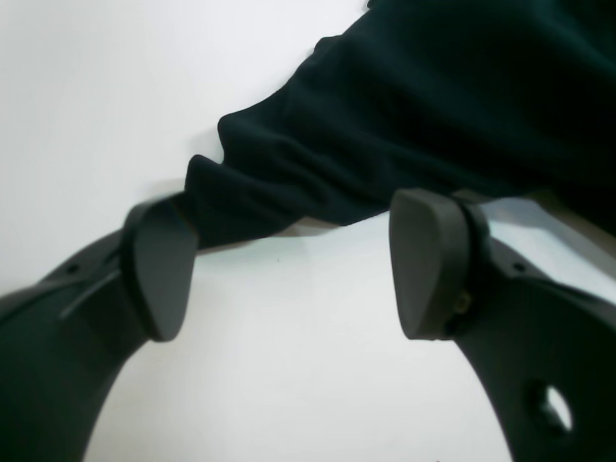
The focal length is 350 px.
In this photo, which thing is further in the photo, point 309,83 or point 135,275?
point 309,83

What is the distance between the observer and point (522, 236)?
0.19 m

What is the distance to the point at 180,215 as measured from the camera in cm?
10.0

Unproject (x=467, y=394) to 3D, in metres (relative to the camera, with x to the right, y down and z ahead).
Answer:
(0.074, 0.076, 0.161)

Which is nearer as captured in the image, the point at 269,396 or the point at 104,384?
the point at 104,384

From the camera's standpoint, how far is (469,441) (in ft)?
0.51

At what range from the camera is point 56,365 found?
6.2 cm

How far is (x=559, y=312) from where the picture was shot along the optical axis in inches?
2.39

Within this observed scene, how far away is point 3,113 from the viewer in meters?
0.21

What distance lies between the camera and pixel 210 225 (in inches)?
6.65

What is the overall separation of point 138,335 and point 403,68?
0.536 feet

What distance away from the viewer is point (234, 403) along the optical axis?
16.1 cm

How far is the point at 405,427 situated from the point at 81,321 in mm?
145

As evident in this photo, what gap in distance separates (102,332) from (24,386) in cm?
1.7

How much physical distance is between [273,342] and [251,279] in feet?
0.11

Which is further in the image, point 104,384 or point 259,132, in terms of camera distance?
point 259,132

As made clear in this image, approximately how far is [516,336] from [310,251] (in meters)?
0.12

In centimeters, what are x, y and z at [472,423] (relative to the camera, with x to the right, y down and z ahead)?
(7.5, 8.7, 15.7)

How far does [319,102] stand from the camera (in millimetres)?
179

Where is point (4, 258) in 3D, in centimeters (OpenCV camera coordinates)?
(-16.3, 1.5, 18.3)
